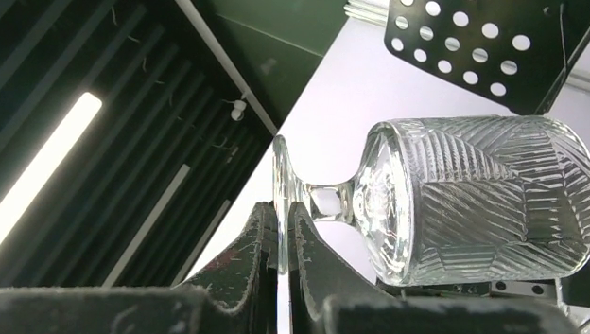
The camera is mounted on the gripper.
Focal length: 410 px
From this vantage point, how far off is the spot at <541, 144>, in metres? 0.144 metres from the camera.
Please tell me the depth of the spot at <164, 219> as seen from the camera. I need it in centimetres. About 266.7 centimetres.
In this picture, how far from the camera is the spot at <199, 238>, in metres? That's 3.130 metres.
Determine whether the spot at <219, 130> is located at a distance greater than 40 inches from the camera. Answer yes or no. Yes
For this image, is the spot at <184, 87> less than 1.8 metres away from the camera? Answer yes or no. No
